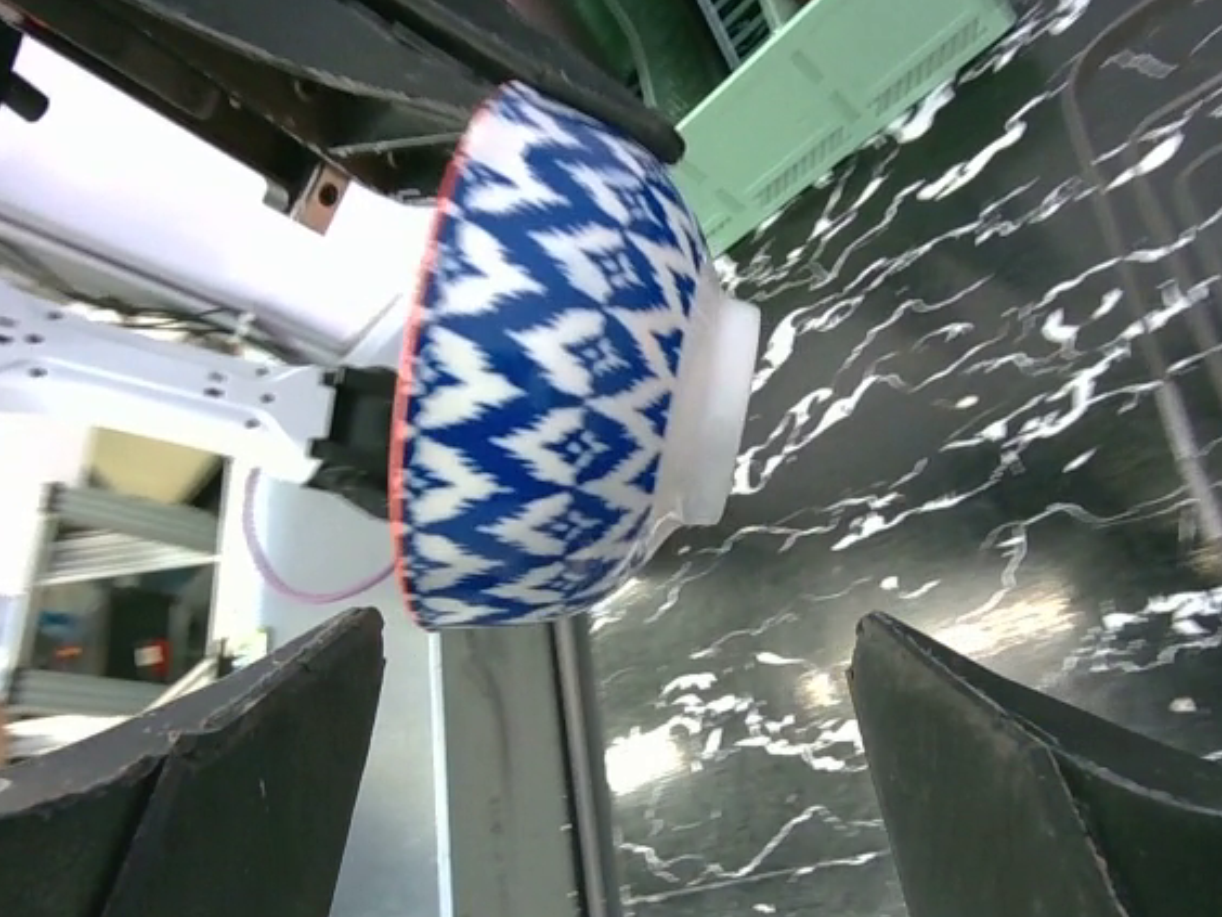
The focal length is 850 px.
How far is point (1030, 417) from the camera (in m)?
0.367
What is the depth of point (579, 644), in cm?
53.7
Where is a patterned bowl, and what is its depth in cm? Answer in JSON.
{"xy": [570, 295], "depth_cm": 13.6}
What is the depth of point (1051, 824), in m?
0.079
